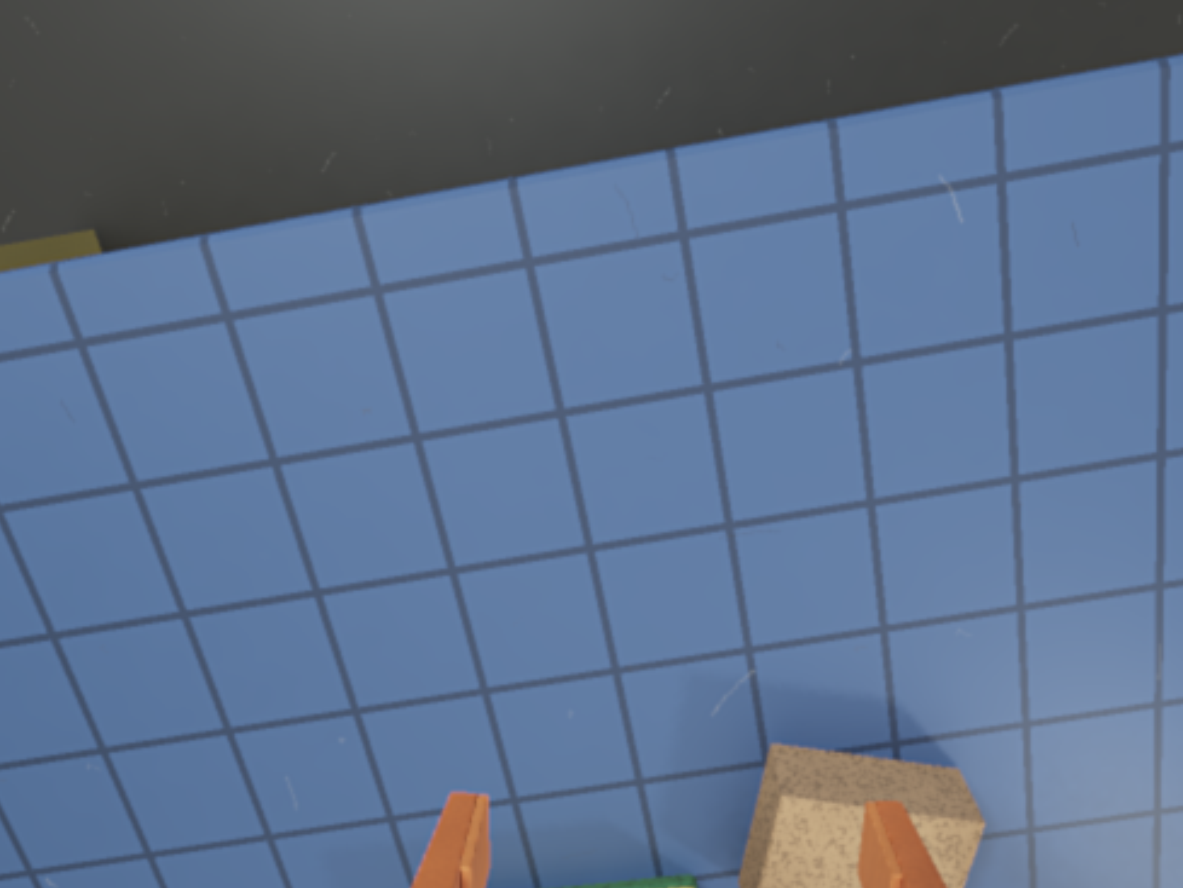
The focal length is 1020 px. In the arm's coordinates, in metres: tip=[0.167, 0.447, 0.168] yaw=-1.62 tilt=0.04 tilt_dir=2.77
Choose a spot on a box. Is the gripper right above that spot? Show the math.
Box: pixel (821, 843)
Spot straight below the gripper: (664, 528)
Offset right in the image ≈ 0.052 m
Offset up in the image ≈ -0.093 m
Image right, in the arm's axes = (cos(yaw), sin(yaw)) = (cos(-1.62), sin(-1.62)) = (-0.049, -0.999)
Image up, in the arm's axes = (-sin(yaw), cos(yaw)) = (0.999, -0.049)
Move = offset right × image right + offset up × image up = 0.052 × (-0.049, -0.999) + (-0.093) × (0.999, -0.049) = (-0.095, -0.047) m
New position = tip + move = (0.167, 0.447) + (-0.095, -0.047) = (0.072, 0.400) m
Length of the move = √((-0.095)² + (-0.047)²) = 0.106 m
Lined up (within 0.02 m)? 0.106 ≥ 0.02, so no
